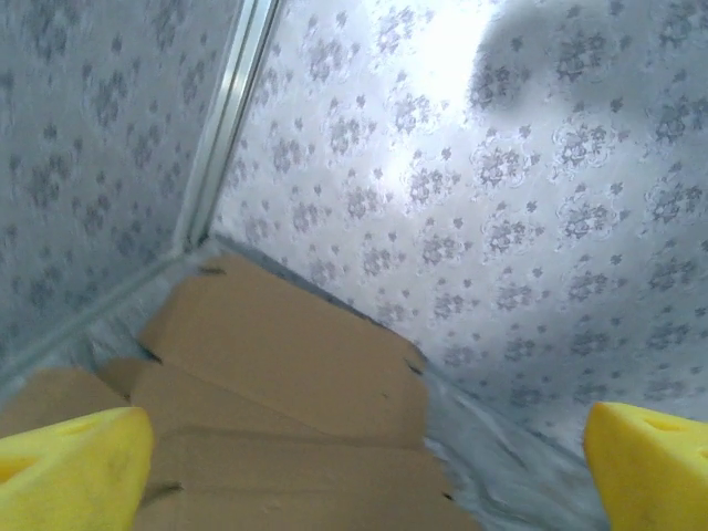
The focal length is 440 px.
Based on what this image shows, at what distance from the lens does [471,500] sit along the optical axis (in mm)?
483

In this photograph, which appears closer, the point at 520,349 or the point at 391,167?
the point at 391,167

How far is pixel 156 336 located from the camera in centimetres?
46.8

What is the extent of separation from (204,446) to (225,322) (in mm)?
150

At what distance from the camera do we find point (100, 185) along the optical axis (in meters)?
0.413

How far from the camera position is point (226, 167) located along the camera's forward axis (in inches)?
23.15

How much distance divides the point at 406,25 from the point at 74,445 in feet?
1.562

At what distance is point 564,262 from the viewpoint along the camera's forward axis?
51.7cm

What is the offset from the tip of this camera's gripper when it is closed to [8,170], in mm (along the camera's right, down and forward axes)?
(-257, -105, 220)

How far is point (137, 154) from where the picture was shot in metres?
0.441

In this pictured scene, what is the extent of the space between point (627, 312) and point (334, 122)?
42.3 centimetres

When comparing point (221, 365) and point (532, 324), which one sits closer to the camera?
point (221, 365)

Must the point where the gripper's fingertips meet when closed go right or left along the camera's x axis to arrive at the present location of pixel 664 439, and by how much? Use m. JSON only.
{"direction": "right", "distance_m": 0.049}

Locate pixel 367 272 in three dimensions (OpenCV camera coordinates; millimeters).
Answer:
(12, 9, 611)

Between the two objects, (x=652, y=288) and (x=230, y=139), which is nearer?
(x=652, y=288)

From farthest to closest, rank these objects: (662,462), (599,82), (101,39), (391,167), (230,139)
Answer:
(230,139)
(391,167)
(599,82)
(101,39)
(662,462)

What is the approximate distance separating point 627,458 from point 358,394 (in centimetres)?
44.7

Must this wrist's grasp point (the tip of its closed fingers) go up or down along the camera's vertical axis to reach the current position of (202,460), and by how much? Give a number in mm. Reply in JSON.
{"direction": "down", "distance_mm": 138}

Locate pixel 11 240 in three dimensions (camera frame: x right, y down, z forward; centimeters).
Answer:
(-28.2, -2.1, 34.8)

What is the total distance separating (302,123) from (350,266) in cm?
20.2

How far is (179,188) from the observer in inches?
21.89

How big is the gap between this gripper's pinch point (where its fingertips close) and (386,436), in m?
0.418

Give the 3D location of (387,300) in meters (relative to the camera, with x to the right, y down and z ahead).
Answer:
(0.041, 0.049, 0.624)

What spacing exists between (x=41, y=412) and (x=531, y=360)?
55.4 centimetres

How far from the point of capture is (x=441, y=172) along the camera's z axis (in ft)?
1.672

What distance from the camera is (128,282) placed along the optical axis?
53.3 centimetres

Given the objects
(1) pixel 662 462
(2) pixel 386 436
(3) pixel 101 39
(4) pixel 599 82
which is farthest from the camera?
(2) pixel 386 436
